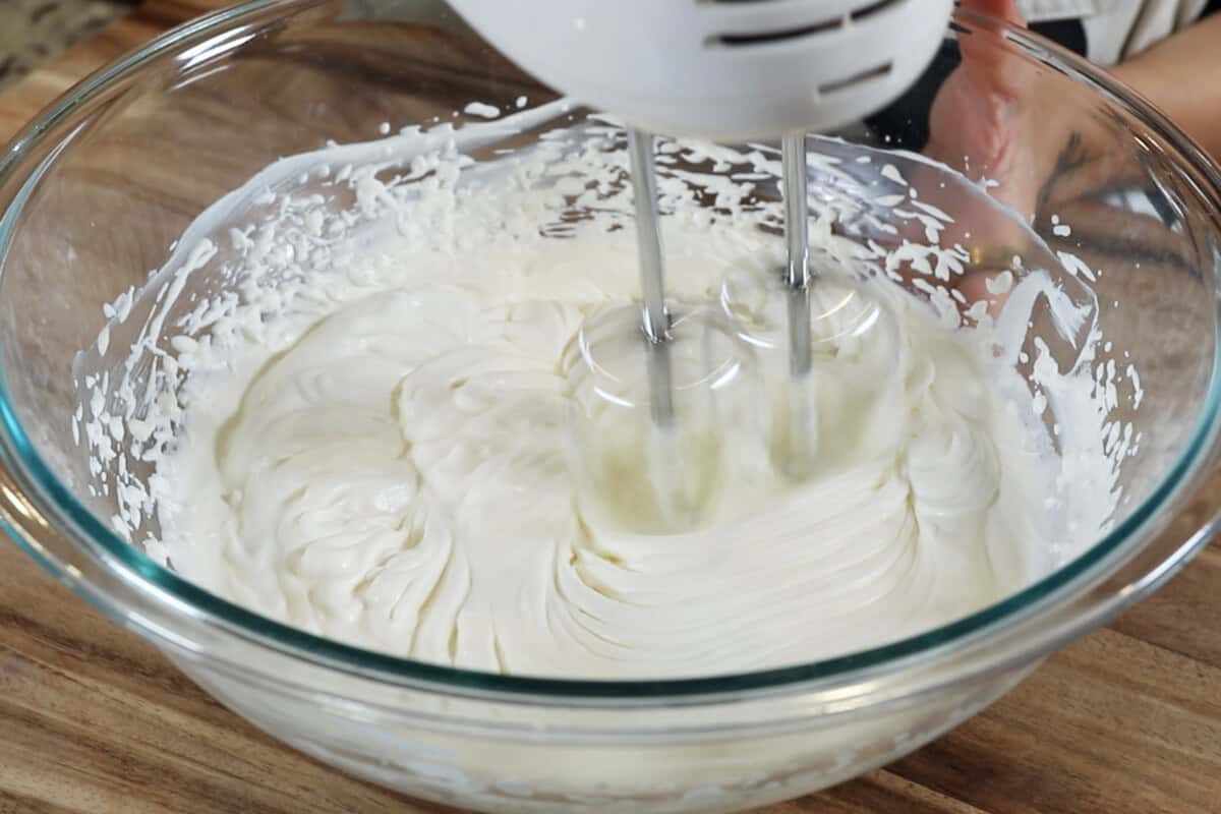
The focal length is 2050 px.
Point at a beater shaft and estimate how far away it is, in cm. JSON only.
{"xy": [798, 306], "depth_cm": 58.3}
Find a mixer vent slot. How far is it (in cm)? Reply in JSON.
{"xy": [855, 79], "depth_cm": 40.6}
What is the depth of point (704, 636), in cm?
52.9
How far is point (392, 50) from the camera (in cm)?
65.3
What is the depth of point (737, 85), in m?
0.403
